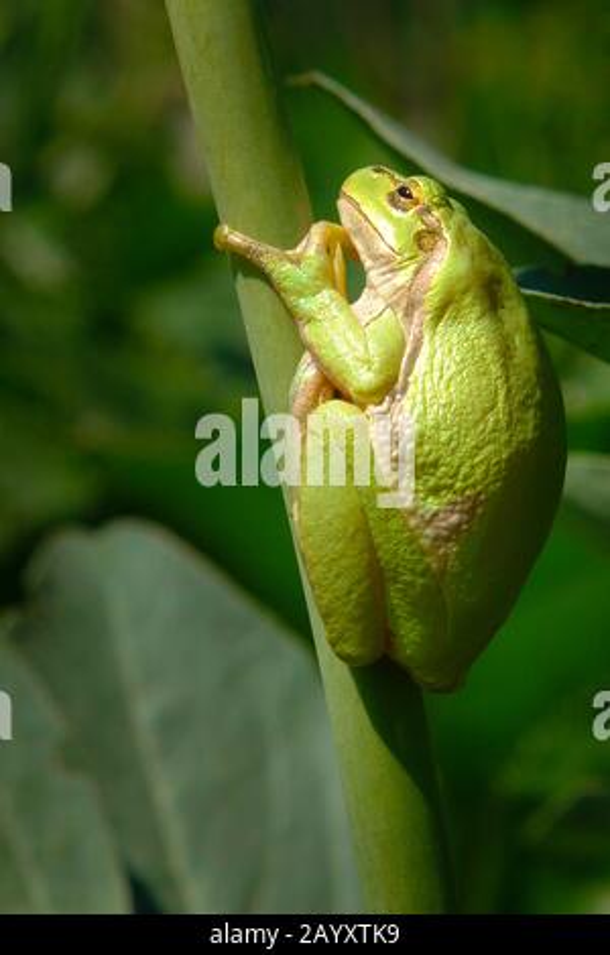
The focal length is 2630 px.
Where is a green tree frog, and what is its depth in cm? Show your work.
Location: (452, 403)
Endpoints: (391, 171), (448, 687)
Size in the image = sqrt((448 - 391)^2 + (687 - 171)^2) = 519 px
True size ≈ 4.0 cm
Distance from the camera = focal length * true size / size in the image = 2630 * 4.0 / 519 = 20.3 cm
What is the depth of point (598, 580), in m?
0.29
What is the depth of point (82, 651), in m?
0.27
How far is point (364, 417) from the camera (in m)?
0.20
